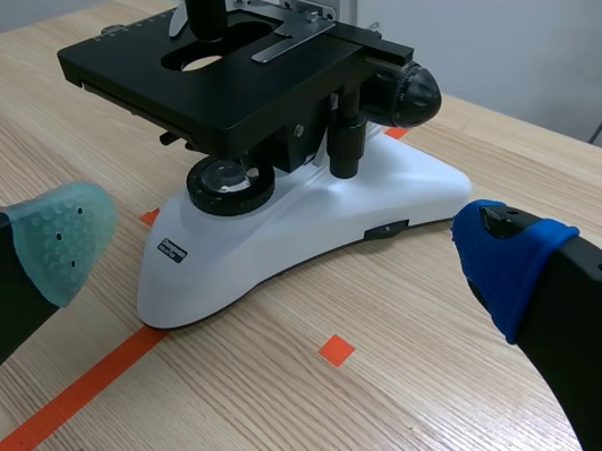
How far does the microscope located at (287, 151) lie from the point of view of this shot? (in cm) 33.3 centimeters
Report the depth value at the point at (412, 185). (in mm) 380 millimeters
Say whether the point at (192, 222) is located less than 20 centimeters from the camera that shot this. No
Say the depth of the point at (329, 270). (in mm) 380 millimeters
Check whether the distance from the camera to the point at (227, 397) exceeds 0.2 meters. Yes
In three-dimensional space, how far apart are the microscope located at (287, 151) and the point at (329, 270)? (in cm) 11.1 centimeters
